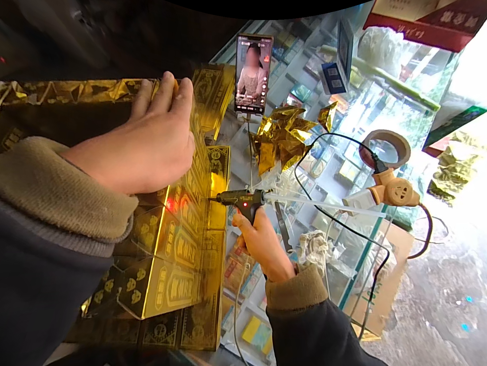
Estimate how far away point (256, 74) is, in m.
0.47
